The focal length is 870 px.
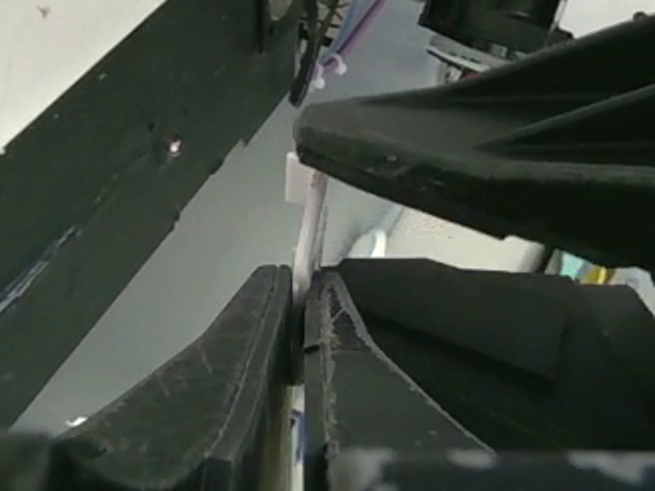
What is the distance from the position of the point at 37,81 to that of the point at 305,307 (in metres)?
0.211

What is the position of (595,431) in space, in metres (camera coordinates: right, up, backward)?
(0.044, -0.031, -0.145)

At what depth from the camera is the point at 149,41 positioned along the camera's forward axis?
0.364m

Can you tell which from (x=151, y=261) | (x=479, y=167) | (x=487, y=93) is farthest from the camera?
(x=151, y=261)

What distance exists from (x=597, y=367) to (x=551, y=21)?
0.306m

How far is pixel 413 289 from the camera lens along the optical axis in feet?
0.578

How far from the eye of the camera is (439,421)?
0.085 m

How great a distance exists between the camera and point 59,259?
0.362m

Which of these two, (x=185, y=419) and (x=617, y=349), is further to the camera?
(x=617, y=349)

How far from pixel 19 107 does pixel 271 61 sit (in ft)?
0.687

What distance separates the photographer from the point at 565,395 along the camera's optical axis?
153 millimetres

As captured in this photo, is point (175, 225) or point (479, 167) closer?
point (479, 167)

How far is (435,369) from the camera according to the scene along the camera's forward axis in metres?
0.157

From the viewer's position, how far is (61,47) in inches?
12.29

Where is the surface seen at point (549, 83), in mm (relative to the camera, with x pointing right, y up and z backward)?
(42, 31, -161)

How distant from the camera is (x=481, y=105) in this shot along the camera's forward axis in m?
0.159

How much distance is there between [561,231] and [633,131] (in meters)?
0.028

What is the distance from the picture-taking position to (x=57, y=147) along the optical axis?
33.3 centimetres

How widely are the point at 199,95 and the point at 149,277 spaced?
100 millimetres

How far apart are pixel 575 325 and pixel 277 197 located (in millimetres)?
437

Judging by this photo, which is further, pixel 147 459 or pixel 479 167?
pixel 479 167

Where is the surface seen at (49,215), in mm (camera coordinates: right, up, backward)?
(-111, 12, -347)

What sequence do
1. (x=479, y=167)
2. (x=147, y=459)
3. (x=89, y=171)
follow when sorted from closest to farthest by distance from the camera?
(x=147, y=459) → (x=479, y=167) → (x=89, y=171)
